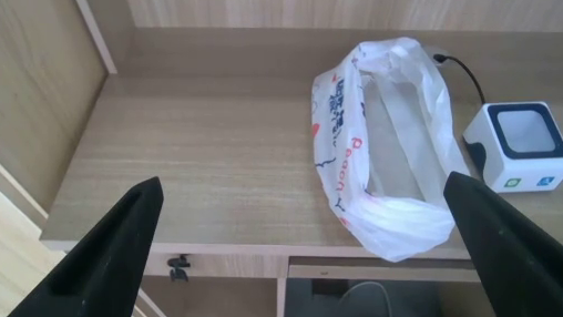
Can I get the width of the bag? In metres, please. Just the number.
0.186
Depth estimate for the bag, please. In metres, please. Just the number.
0.522
